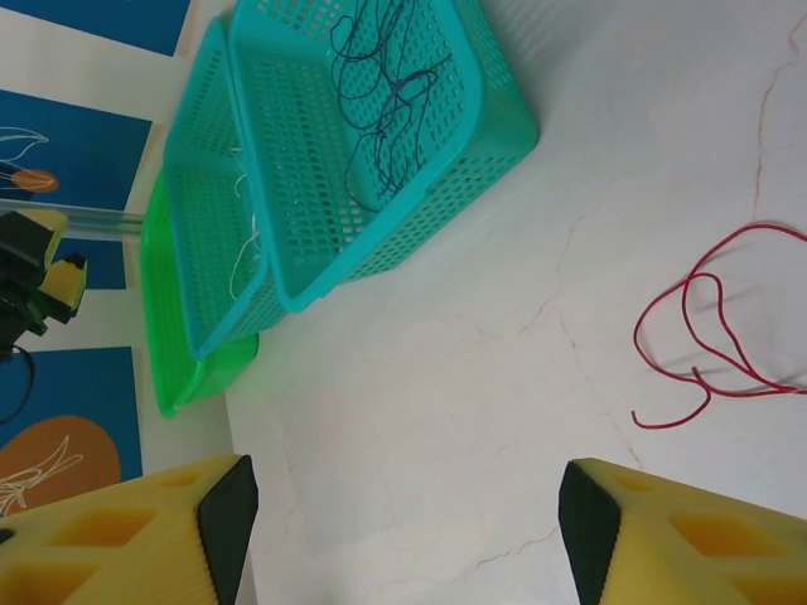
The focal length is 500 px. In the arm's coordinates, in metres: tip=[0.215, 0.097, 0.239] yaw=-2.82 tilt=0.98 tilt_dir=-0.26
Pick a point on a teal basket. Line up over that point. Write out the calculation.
Teal basket: at (323, 242)
Spot straight below the gripper: (777, 376)
Error right in the image ≈ -0.334 m
Error up in the image ≈ 0.090 m
Image right, in the arm's axes = (cos(yaw), sin(yaw)) = (cos(-2.82), sin(-2.82)) = (-0.949, -0.316)
Image up, in the arm's axes = (-sin(yaw), cos(yaw)) = (0.316, -0.949)
Move = error right × image right + error up × image up = -0.334 × (-0.949, -0.316) + 0.090 × (0.316, -0.949) = (0.345, 0.020) m
New position = tip + move = (0.215, 0.097) + (0.345, 0.020) = (0.560, 0.117) m
Length of the move = √(0.345² + 0.020²) = 0.346 m
Lined up to begin with (within 0.02 m)? 0.346 ≥ 0.02, so no
